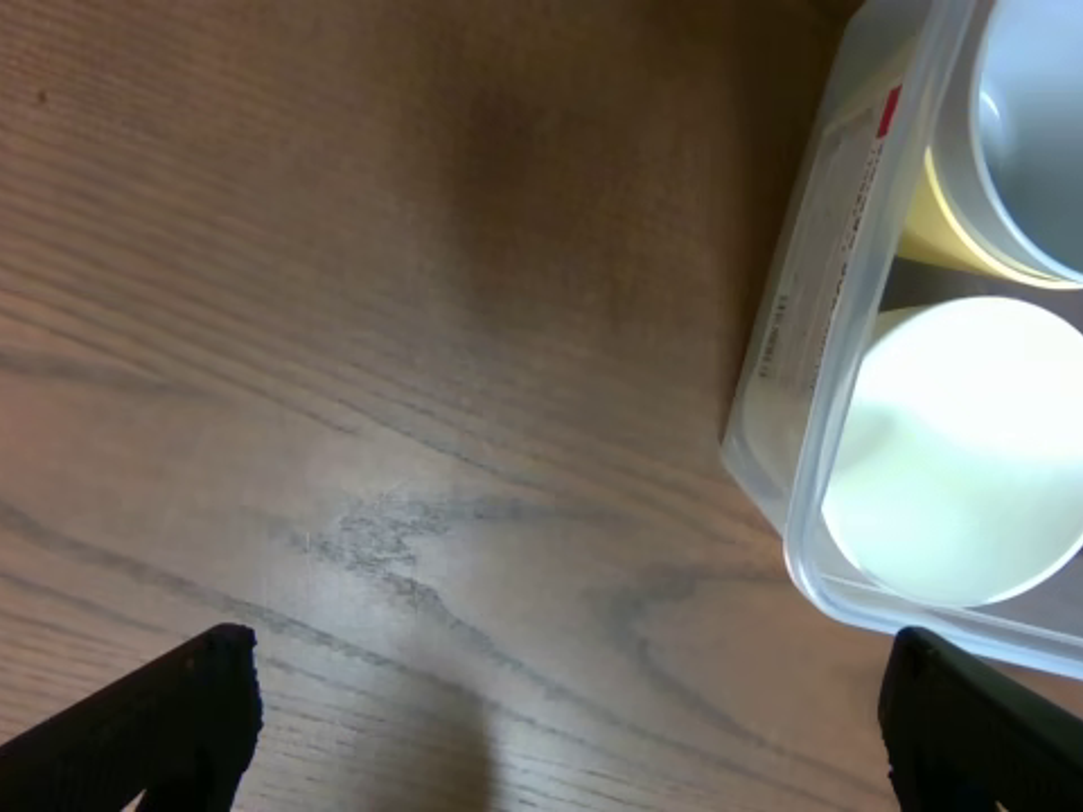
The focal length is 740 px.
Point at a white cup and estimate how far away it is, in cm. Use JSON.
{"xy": [978, 459], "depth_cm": 19.7}
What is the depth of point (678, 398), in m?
0.256
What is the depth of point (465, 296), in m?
0.245
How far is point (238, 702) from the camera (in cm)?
9.2
